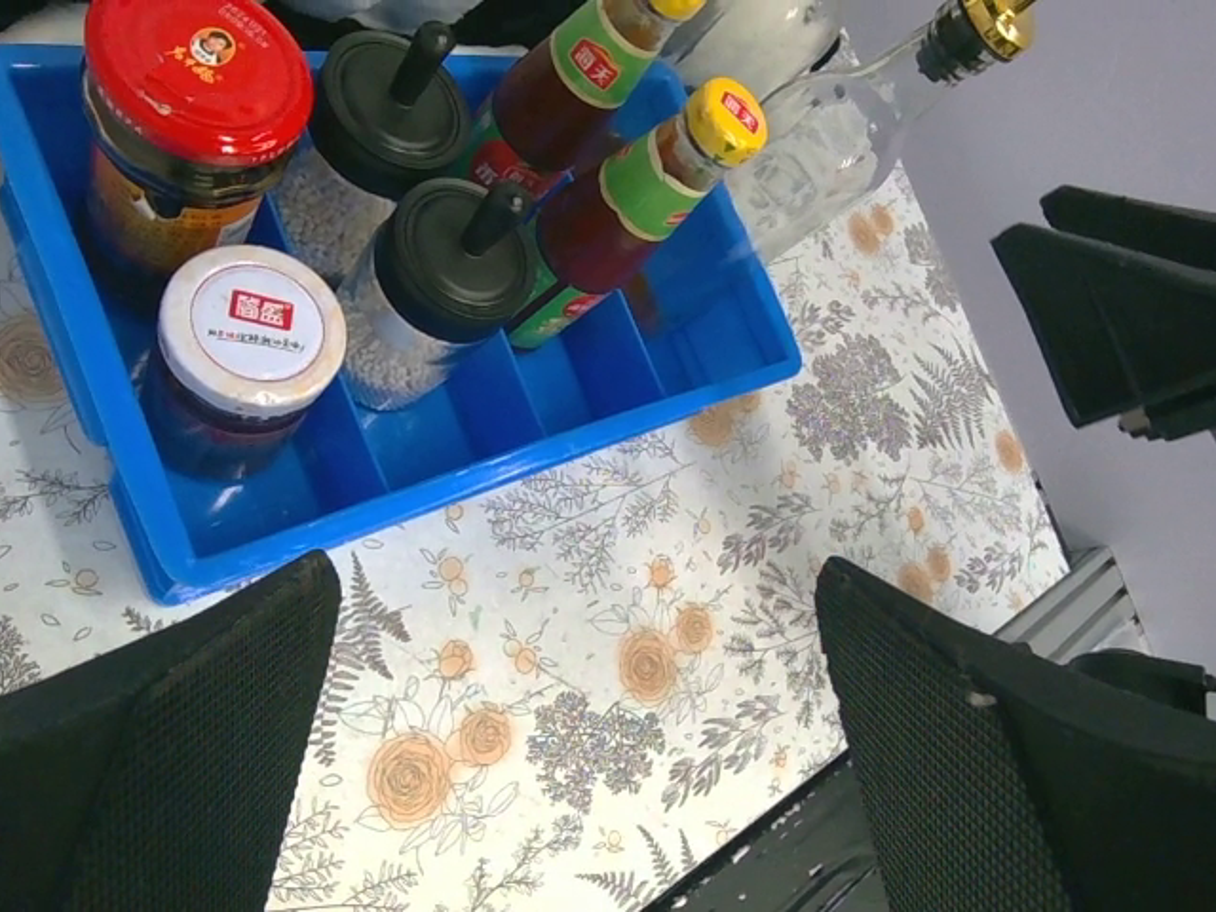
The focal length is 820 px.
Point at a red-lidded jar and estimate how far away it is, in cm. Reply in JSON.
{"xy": [198, 80], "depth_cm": 24.8}
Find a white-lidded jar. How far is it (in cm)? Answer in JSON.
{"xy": [247, 352], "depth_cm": 27.6}
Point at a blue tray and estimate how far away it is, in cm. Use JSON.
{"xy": [529, 409], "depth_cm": 38.4}
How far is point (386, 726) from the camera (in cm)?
36.8
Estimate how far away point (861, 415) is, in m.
0.630
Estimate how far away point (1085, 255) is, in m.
0.293
